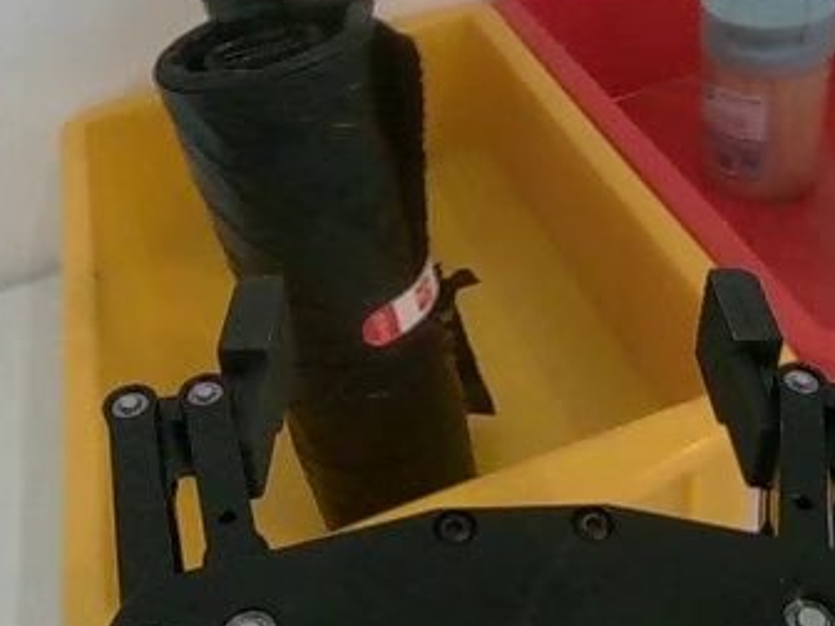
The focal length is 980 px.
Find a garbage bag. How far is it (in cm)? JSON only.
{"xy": [321, 227], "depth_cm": 21.5}
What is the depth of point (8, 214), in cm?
41.9
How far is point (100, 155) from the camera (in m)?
0.386
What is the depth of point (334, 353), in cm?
23.6
